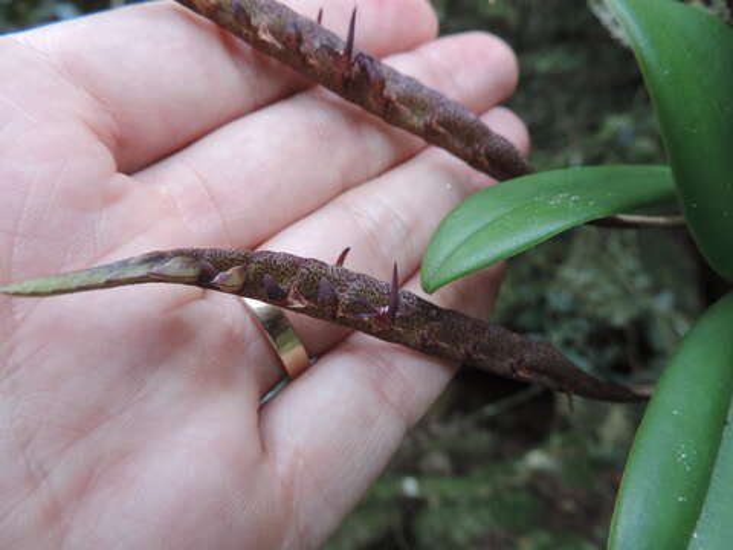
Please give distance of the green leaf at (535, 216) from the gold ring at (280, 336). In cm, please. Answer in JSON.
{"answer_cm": 5.9}
